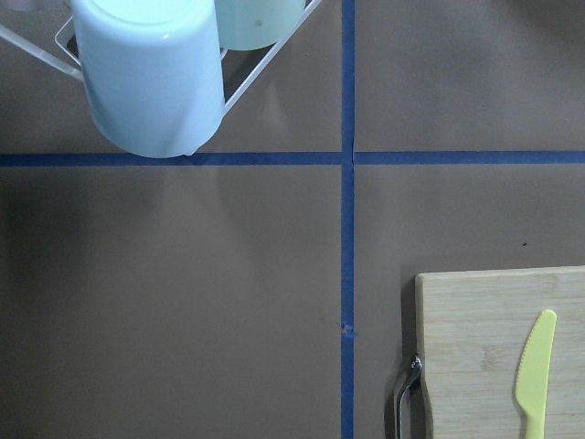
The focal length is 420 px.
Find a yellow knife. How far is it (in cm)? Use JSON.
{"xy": [531, 379], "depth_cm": 31.5}
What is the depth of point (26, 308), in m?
0.33
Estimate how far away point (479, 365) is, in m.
0.32
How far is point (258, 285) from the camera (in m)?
0.33
